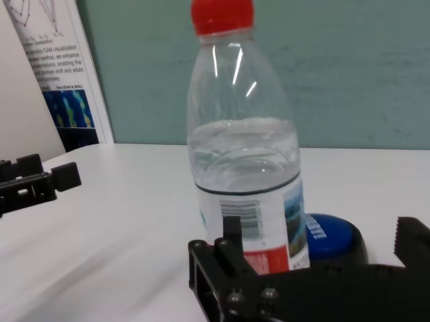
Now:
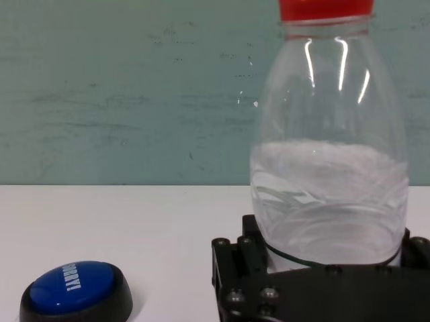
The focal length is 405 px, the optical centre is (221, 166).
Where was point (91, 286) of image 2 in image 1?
[335, 237]
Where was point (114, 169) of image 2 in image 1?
[298, 133]
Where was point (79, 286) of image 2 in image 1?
[324, 235]
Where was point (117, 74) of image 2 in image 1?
[308, 36]
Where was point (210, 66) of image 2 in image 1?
[415, 19]
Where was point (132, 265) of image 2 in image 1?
hidden
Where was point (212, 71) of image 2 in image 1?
[417, 24]
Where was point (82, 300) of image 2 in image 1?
[330, 249]
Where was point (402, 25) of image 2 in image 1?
out of view
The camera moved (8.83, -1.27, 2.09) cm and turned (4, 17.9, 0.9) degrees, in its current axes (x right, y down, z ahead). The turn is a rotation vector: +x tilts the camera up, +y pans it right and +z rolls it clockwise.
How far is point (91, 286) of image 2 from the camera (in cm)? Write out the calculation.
Same point in image 1: (335, 237)
Lens distortion: small
Corrected for the turn = (335, 237) rotated by (-4, -17.9, -0.9) degrees = (208, 263)
Shift in x = 208 - 91 = 117 px
Pixels from centre = 208 - 221 = -13 px
Depth = (focal length * move right - pixels from centre * move ahead) / shift = (405 * 8.83 - (-13) * 2.09) / 117 = (3576.15 - (-27.17)) / 117 = 3603.32 / 117 = 30.8 cm
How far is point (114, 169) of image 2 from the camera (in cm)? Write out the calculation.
Same point in image 1: (298, 133)
Lens distortion: small
Corrected for the turn = (298, 133) rotated by (-4, -17.9, -0.9) degrees = (170, 162)
Shift in x = 170 - 114 = 56 px
Pixels from centre = 170 - 221 = -51 px
Depth = (focal length * move right - pixels from centre * move ahead) / shift = (405 * 8.83 - (-51) * 2.09) / 56 = (3576.15 - (-106.59)) / 56 = 3682.74 / 56 = 65.8 cm
